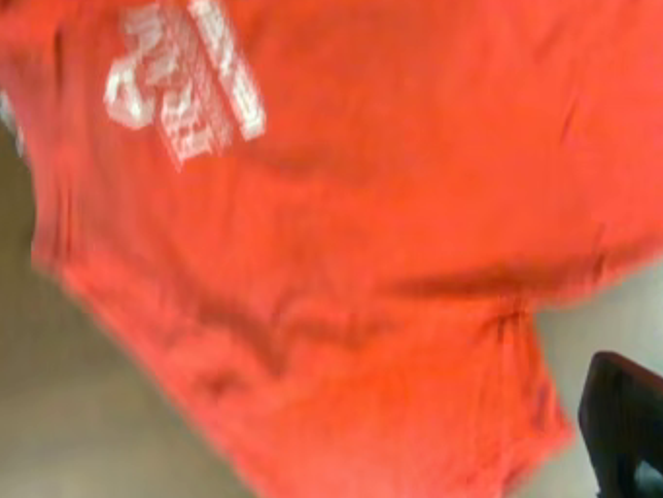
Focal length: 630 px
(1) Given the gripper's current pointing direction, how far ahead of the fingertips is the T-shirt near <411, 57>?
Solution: 332 mm along the approach axis.
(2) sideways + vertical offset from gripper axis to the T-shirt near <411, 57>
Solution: You'd move 84 mm to the right and 46 mm down.
